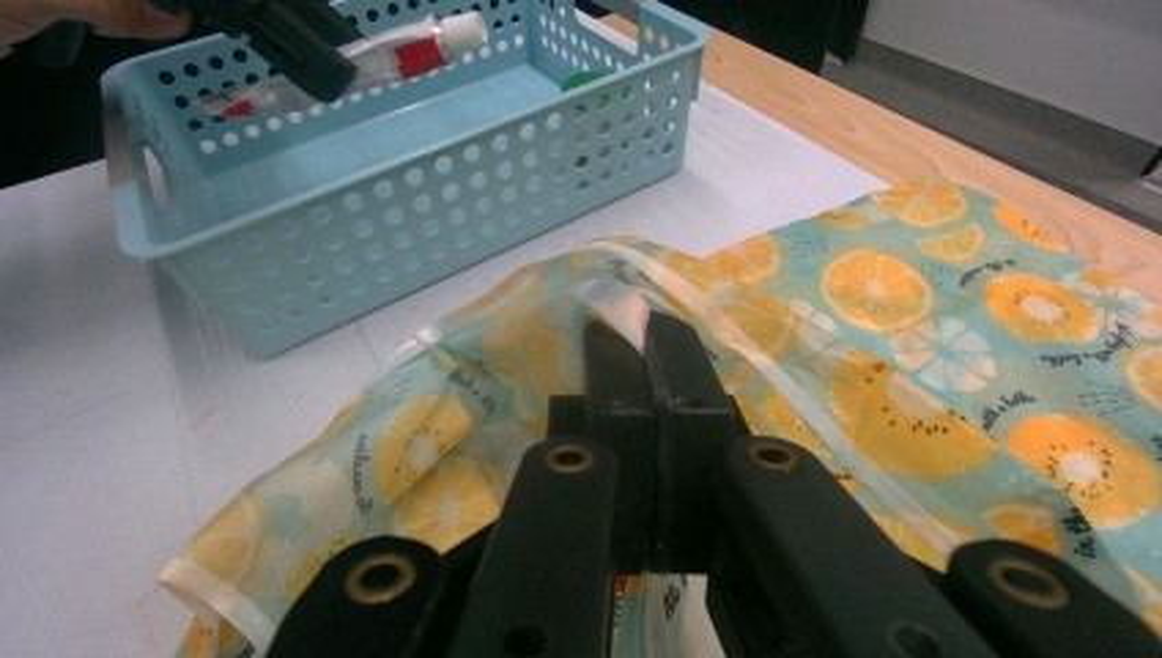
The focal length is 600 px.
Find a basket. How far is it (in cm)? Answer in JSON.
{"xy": [305, 212], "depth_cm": 25.0}
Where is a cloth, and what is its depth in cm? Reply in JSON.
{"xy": [930, 349], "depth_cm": 26.4}
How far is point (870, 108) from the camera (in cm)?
43.8
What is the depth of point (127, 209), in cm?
24.4
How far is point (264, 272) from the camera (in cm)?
26.1
